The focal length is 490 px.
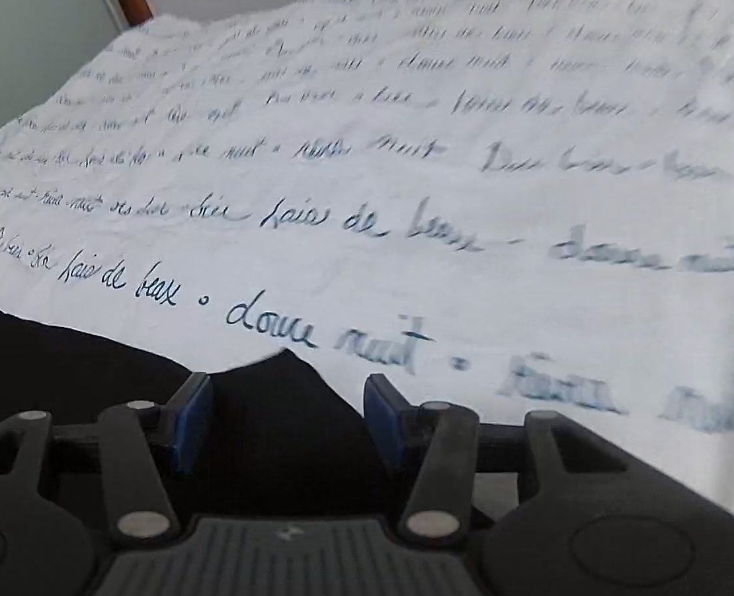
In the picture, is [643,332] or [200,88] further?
[200,88]

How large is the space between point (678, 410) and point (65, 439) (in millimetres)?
180

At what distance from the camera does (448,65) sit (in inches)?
13.98

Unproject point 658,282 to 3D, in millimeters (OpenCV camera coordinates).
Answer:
(123, -5, 179)

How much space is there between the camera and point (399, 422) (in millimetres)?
107

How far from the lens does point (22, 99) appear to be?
842mm

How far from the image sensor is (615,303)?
179mm

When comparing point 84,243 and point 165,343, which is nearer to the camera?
point 165,343

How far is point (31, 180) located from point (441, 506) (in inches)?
21.62

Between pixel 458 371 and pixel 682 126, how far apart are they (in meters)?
0.21

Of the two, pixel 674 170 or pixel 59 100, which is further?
pixel 59 100

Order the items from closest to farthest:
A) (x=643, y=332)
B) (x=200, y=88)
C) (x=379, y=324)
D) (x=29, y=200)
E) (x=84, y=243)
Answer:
1. (x=643, y=332)
2. (x=379, y=324)
3. (x=84, y=243)
4. (x=29, y=200)
5. (x=200, y=88)

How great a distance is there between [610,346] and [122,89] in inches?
25.21

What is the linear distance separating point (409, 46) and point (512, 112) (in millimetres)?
160

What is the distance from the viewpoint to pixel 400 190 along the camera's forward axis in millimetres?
260

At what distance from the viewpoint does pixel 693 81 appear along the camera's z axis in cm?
26.7

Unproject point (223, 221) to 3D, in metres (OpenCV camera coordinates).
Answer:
(-0.085, -0.046, 0.281)

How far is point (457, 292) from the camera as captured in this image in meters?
0.20

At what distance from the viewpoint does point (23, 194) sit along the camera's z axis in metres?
0.41

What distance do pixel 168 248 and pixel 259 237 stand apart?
6.2cm

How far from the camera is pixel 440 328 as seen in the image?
195 mm

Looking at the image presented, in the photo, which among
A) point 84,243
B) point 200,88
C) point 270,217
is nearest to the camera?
point 270,217

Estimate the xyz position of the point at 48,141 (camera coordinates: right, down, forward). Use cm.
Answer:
(-39.5, -19.6, 49.8)
